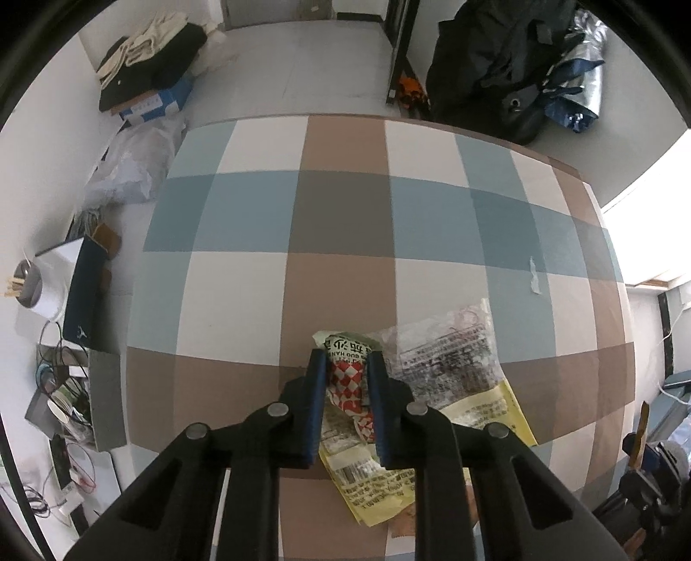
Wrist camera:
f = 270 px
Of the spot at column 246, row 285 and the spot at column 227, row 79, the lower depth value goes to the spot at column 246, row 285.
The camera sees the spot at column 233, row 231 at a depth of one hundred fifty millimetres.
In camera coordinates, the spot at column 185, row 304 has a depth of one hundred thirty-six millimetres.
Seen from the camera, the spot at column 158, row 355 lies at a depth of one hundred twenty-six millimetres.
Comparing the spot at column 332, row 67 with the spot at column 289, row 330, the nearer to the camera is the spot at column 289, row 330.
